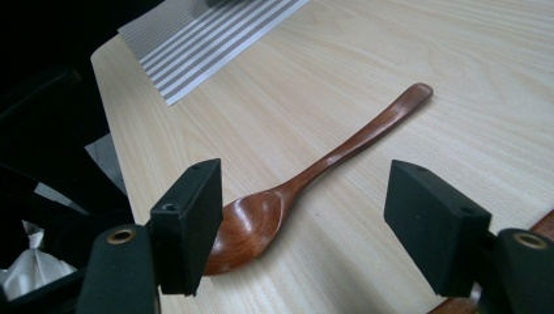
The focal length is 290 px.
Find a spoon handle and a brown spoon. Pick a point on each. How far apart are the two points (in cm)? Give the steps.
Spoon handle: at (418, 93), depth: about 18.0 cm
Brown spoon: at (255, 213), depth: about 17.1 cm
Gap in the image plane: about 12.7 cm
Depth gap = 18.0 - 17.1 = 0.9 cm
Total distance = sqrt(gap in the image plane^2 + depth gap^2) = sqrt(12.7^2 + 0.9^2) = 12.7 cm
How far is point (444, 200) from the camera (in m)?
0.073
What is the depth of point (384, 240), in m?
0.145
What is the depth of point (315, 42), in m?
0.264
